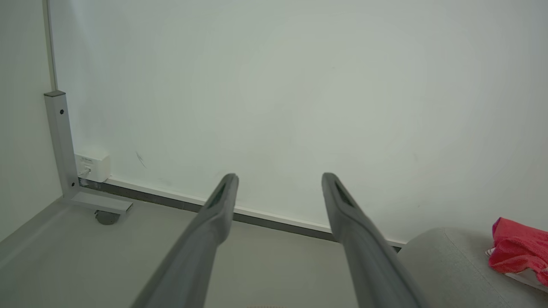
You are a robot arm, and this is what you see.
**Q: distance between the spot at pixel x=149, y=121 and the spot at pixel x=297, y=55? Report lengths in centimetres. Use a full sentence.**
The estimated distance from the spot at pixel x=297, y=55 to the spot at pixel x=149, y=121 is 48.6 centimeters.

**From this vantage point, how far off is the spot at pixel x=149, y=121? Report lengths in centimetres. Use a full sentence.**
The camera sees the spot at pixel x=149, y=121 at a depth of 64.1 centimeters.

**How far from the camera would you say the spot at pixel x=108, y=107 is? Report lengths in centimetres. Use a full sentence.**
The scene depth at the spot at pixel x=108, y=107 is 62.1 centimeters.

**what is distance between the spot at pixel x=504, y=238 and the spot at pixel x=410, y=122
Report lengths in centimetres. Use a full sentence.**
The segment joining the spot at pixel x=504, y=238 and the spot at pixel x=410, y=122 has a length of 37.2 centimeters.

